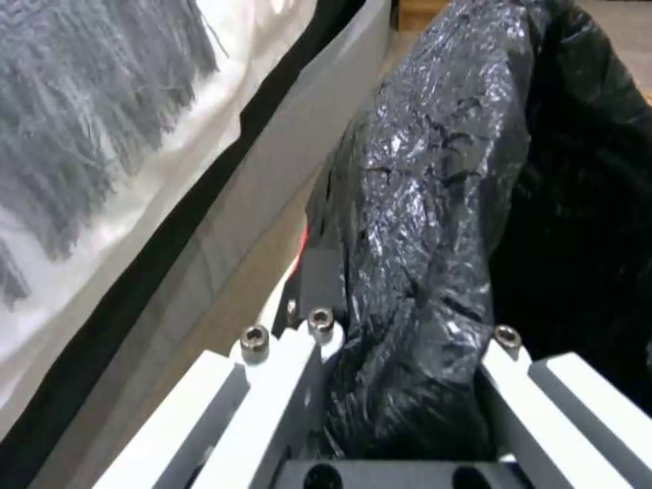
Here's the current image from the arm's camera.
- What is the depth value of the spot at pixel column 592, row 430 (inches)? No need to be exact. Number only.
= 3
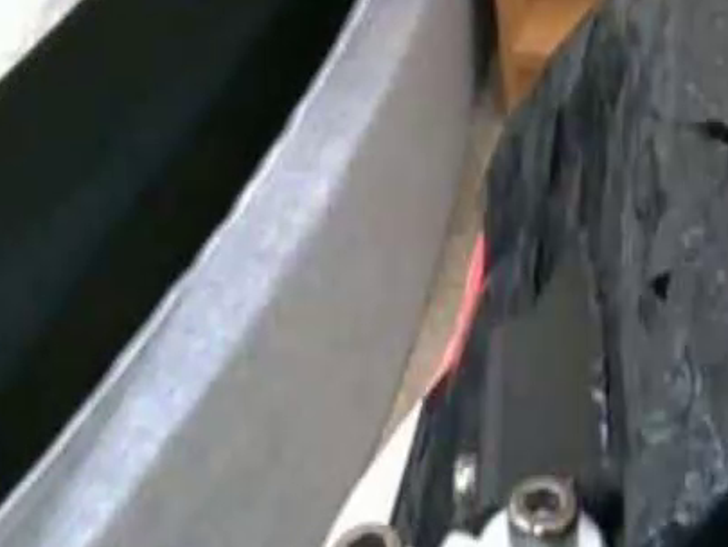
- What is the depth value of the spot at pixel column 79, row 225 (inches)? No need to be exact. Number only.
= 18
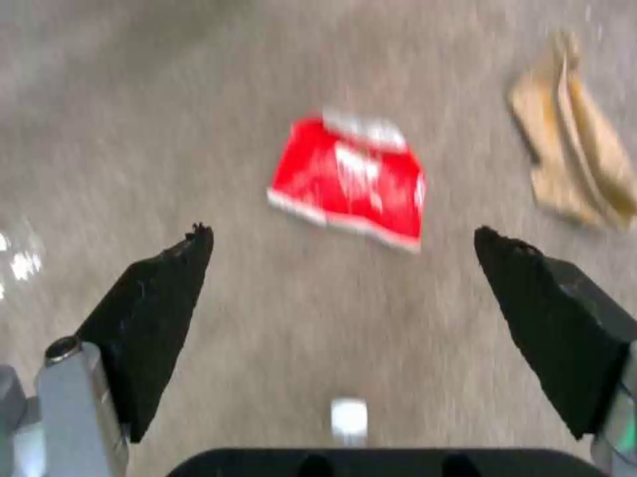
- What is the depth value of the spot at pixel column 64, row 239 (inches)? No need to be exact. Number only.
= 12
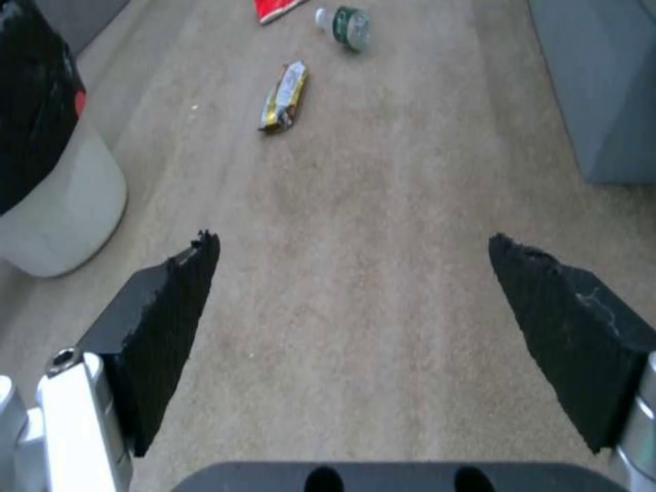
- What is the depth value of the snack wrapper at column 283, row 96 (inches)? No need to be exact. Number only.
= 26
